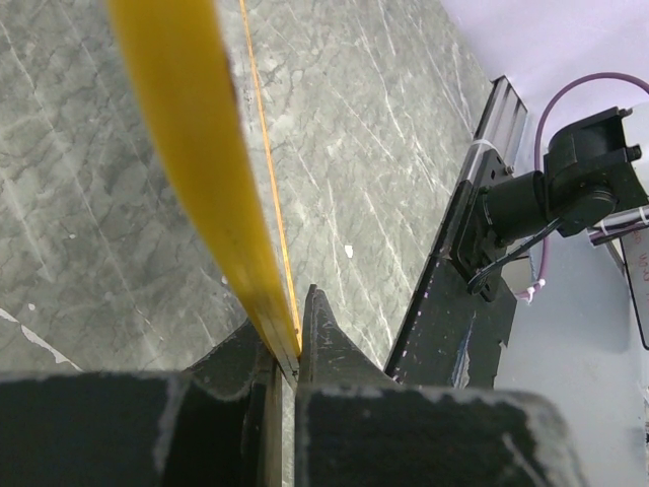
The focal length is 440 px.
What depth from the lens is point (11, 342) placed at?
17.6cm

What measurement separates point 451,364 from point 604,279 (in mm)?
496

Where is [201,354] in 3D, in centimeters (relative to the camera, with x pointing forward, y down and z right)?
(22.8, 5.8, -6.5)

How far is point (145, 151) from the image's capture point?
238mm

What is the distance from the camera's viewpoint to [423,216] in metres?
0.407

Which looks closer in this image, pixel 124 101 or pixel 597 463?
pixel 124 101

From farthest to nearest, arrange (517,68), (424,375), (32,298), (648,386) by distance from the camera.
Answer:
1. (648,386)
2. (517,68)
3. (424,375)
4. (32,298)

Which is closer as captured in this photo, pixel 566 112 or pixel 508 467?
pixel 508 467

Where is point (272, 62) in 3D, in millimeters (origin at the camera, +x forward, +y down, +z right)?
(327, -135, -39)

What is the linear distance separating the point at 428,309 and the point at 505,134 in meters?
0.342

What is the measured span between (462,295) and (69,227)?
327 mm

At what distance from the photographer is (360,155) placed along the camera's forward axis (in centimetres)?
36.8

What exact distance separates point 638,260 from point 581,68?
375mm

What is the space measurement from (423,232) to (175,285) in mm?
241

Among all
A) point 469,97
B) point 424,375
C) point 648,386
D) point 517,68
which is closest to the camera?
point 424,375

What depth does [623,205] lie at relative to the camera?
37.3cm

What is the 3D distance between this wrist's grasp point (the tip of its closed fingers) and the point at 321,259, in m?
0.157

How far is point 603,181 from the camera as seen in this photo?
36.3 cm

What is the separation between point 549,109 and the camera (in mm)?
661

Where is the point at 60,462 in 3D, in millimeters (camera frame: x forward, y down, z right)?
(30, 15, -18)

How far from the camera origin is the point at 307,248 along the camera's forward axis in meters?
0.300

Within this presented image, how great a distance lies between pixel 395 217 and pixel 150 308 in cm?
22.5

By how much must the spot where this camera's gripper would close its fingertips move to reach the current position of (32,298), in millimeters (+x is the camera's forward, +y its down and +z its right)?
(36, 5, -117)

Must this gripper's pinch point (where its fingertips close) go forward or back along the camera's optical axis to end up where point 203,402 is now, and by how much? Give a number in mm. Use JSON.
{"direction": "back", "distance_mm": 110}

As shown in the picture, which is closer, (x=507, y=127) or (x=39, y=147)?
(x=39, y=147)

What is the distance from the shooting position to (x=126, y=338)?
206 mm

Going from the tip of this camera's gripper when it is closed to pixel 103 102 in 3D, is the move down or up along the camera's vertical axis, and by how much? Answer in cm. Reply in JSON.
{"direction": "up", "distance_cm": 9.3}
